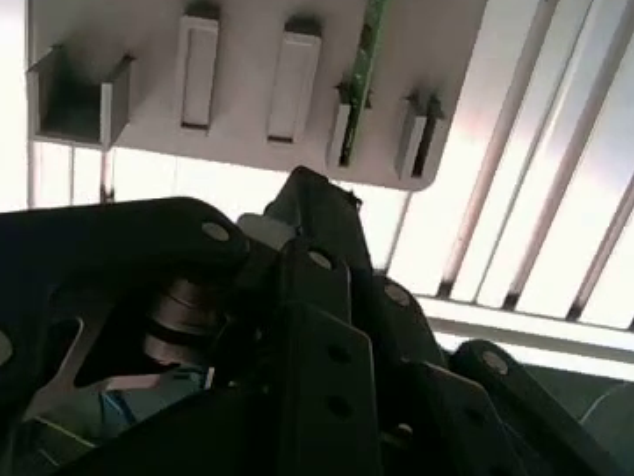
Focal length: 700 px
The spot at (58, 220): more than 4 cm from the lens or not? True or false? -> true
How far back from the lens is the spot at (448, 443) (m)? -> 0.091
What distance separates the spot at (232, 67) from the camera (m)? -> 0.335
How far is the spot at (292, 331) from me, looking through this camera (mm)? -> 96
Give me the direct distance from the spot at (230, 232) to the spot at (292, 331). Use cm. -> 3.0
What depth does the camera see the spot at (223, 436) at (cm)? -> 8.1
